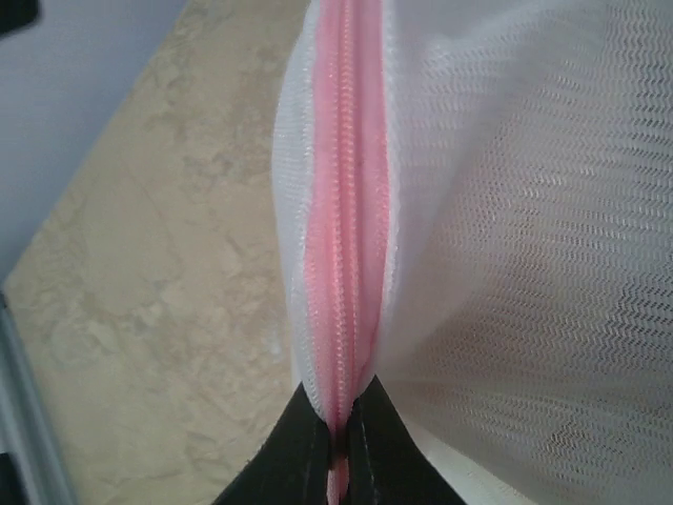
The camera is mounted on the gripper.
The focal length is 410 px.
Depth estimate for the surface at (29, 409), please. Report lengths in m.
0.349
is the surface at (92, 47) closer than 0.6 meters to the camera
Yep
Does the surface at (230, 28) sit beyond the 0.78 meters mark from the camera?
Nope
Find the distance between the surface at (591, 148) and the camera. Report lengths in m.
0.165
